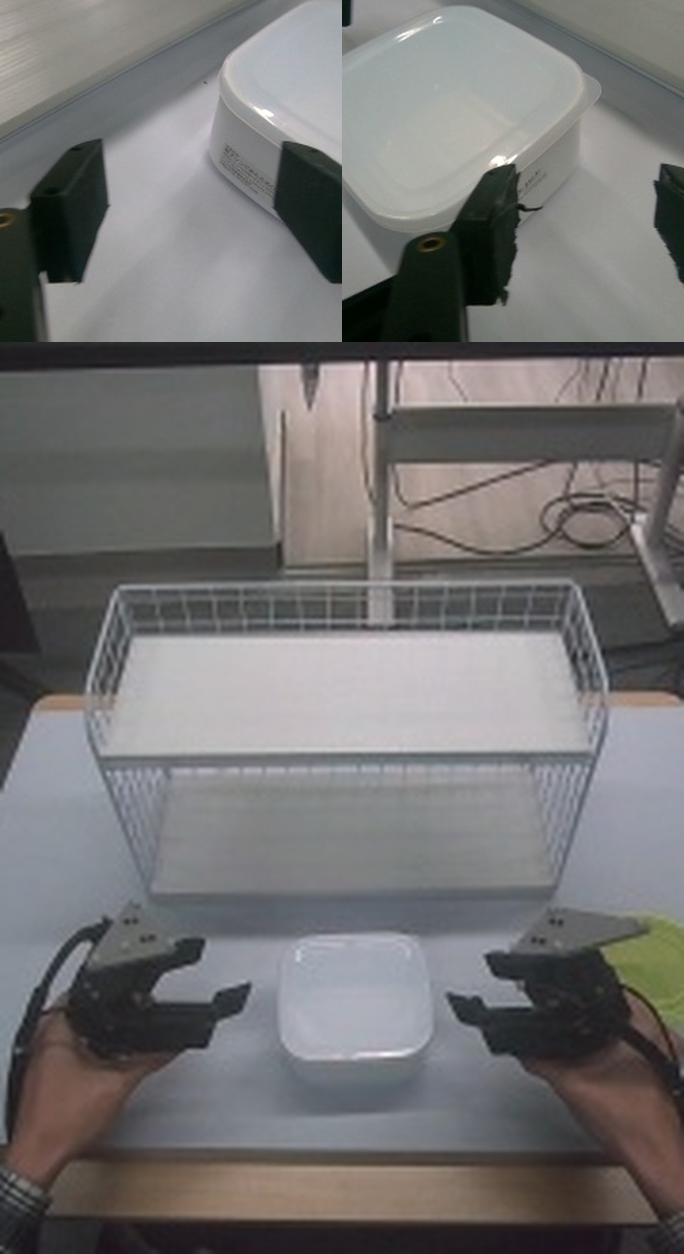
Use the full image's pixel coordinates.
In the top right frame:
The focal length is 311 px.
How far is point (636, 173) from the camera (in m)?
0.191
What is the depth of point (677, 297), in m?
0.152
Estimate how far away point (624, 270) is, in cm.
16.1
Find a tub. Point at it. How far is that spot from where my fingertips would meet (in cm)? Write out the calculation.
Where the fingertips would meet: at (585, 188), depth ≈ 11.2 cm
Tub: at (445, 107), depth ≈ 14.4 cm
Ahead = object depth - fingertip depth = 14.4 - 11.2 = 3.2 cm
Right of the fingertips ≈ -6.3 cm
Down from the fingertips ≈ -3.6 cm
Straight-line distance = √(ahead² + right² + down²) = √(3.2² + (-6.3)² + (-3.6)²) = 7.9 cm
